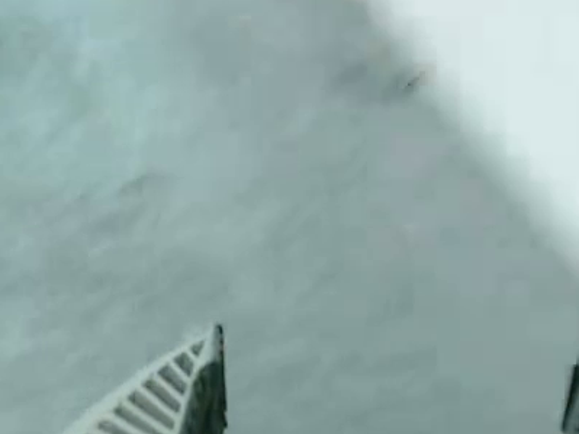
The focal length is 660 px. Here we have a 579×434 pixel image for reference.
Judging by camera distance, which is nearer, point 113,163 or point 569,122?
point 113,163

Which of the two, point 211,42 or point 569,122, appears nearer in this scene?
point 211,42

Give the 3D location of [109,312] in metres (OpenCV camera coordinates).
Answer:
(-0.059, 0.031, 0.216)

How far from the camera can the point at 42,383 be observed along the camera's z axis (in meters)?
0.191

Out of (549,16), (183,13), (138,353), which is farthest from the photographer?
(549,16)

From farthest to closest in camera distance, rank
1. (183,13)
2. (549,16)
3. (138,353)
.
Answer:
(549,16), (183,13), (138,353)

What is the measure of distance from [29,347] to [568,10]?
42.8cm

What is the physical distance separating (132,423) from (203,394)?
0.015 meters

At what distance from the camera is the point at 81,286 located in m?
0.214

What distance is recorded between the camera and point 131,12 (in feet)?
0.986

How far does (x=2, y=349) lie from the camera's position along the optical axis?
0.625ft

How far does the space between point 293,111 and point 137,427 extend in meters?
0.264

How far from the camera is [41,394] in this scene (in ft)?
0.621

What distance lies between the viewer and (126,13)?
298 mm

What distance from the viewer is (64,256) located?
0.711 feet

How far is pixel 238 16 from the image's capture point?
351 millimetres

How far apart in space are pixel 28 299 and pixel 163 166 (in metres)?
0.083

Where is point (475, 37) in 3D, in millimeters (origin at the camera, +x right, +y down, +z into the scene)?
(141, -137, 506)

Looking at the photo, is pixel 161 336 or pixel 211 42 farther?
pixel 211 42

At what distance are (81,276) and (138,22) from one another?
0.447ft

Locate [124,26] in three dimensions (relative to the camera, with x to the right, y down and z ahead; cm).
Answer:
(-7.3, -8.4, 29.2)

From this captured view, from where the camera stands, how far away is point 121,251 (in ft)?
0.760

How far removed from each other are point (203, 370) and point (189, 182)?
16.8cm
